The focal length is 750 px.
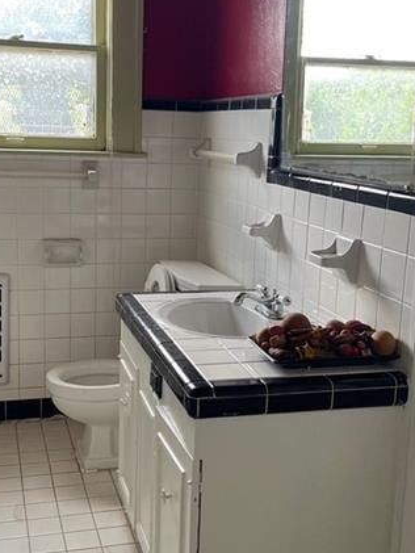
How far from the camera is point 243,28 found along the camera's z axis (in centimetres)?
307

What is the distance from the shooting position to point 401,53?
1979 millimetres

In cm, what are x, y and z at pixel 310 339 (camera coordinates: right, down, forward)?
(27, 16, 196)

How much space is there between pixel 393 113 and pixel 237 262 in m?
1.24

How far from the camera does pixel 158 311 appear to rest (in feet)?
7.96

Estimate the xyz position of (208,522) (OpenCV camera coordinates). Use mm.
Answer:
(1, 591, 1810)

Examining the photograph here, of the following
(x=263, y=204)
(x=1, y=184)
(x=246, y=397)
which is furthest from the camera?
(x=1, y=184)

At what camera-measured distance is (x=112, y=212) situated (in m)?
3.54

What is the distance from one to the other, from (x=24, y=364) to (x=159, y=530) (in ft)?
5.32

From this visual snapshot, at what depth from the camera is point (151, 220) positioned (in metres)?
3.61

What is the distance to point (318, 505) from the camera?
6.17ft

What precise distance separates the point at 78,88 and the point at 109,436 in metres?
1.57

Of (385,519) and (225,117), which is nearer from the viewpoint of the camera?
(385,519)

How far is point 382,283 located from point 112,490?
1.50 meters

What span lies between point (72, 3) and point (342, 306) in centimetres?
200

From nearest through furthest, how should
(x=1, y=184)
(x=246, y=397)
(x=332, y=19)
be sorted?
(x=246, y=397) → (x=332, y=19) → (x=1, y=184)

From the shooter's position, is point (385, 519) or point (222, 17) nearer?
point (385, 519)

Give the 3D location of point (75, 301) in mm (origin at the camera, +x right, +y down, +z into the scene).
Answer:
(-626, 119, 3562)

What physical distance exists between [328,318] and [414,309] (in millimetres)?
508

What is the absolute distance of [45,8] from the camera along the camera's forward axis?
3.33 metres

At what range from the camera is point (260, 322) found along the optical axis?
2.44 meters

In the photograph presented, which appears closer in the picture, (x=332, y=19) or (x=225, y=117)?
(x=332, y=19)

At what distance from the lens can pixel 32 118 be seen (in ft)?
11.2
